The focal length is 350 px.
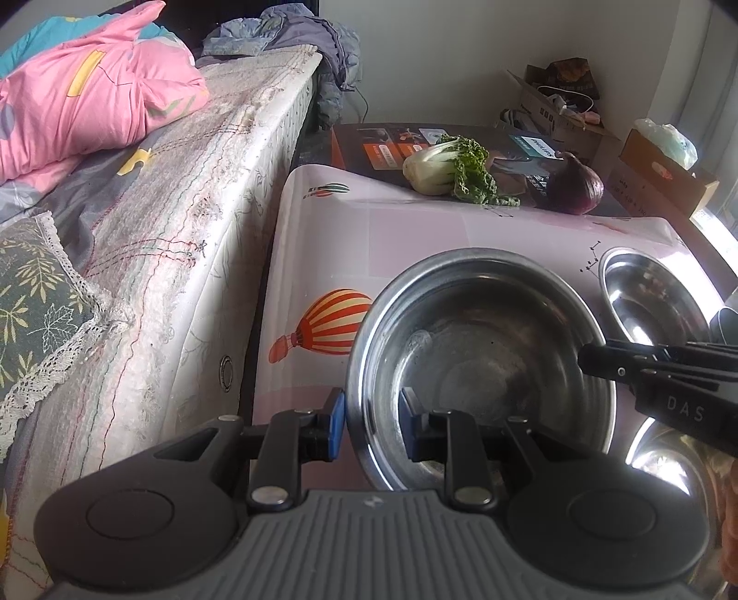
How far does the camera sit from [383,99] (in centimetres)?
146.0

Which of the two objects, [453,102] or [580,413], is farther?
[453,102]

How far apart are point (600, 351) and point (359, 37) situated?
167.7cm

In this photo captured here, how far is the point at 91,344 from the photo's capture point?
0.570ft

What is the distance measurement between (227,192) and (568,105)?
5.074ft

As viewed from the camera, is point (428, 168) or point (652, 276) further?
point (428, 168)

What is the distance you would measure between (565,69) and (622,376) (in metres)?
1.756

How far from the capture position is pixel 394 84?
54.83 inches

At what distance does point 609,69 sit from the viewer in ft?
3.168

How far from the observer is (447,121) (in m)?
1.545

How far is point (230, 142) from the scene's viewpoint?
1.239 ft

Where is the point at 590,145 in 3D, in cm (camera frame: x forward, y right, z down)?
(118.0, 97.8, -76.1)

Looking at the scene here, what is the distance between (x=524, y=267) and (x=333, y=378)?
0.146 meters

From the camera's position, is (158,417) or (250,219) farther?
(250,219)

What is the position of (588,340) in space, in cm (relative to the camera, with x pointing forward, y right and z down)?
(16.7, 12.2, 1.4)

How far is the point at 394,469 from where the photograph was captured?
138 millimetres

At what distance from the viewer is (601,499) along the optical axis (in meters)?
0.051

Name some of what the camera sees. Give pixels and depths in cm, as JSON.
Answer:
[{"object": "table cloth", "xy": [415, 240], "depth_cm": 33.1}, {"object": "large steel bowl", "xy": [479, 364], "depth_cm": 19.3}, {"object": "bed", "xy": [184, 207], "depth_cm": 28.1}]
